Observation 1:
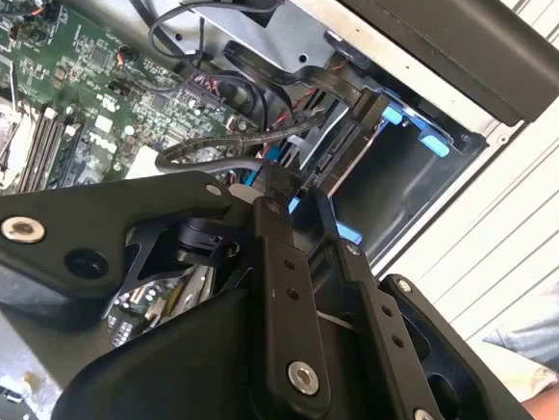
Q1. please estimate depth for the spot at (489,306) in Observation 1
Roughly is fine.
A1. 46 centimeters.

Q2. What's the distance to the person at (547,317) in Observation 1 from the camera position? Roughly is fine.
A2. 67 centimeters.

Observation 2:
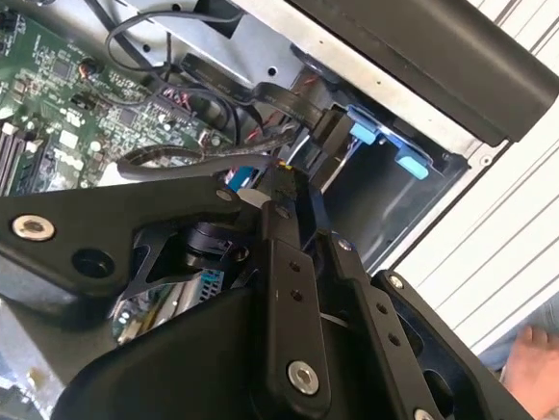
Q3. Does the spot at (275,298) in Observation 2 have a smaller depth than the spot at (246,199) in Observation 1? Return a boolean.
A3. True

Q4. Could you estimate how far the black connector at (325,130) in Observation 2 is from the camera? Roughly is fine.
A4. 13 centimeters.

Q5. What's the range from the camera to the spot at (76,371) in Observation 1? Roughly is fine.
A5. 6 centimeters.

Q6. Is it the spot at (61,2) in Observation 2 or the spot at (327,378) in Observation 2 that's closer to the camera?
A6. The spot at (327,378) in Observation 2.

